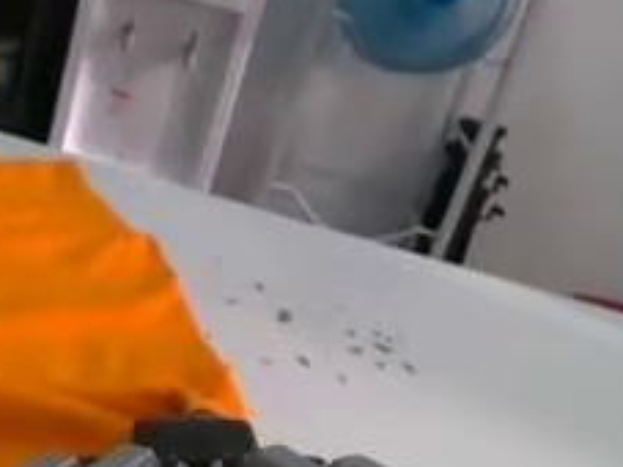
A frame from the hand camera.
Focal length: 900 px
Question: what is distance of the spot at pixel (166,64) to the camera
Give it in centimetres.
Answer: 152.4 cm

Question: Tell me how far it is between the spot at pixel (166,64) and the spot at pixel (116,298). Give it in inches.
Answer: 45.1 in

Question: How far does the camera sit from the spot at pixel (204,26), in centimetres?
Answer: 149.5 cm

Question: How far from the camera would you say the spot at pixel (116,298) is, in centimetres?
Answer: 43.6 cm

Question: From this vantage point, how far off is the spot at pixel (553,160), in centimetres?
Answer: 202.4 cm

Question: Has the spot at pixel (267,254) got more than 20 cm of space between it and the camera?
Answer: Yes

